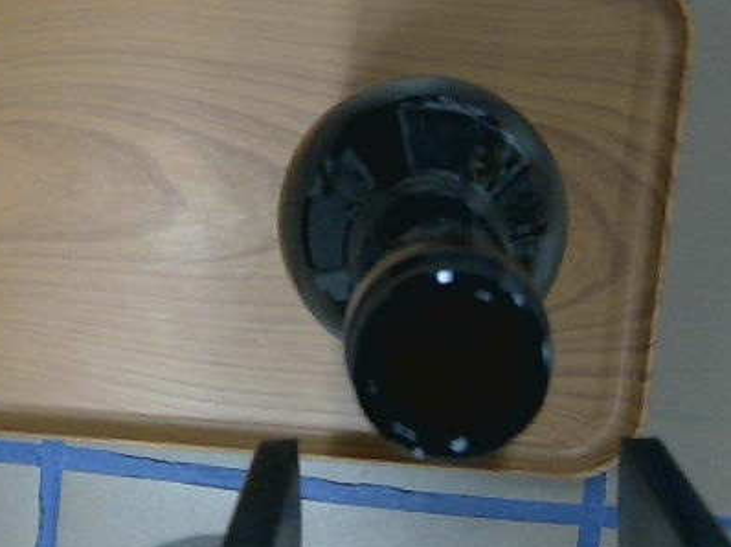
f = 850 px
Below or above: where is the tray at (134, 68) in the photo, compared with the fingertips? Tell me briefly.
In the photo, the tray at (134, 68) is above the fingertips.
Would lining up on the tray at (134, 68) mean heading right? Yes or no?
no
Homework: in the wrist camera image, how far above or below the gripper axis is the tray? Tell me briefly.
About 8.2 centimetres up.
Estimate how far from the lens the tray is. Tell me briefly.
Somewhere near 35.6 centimetres.
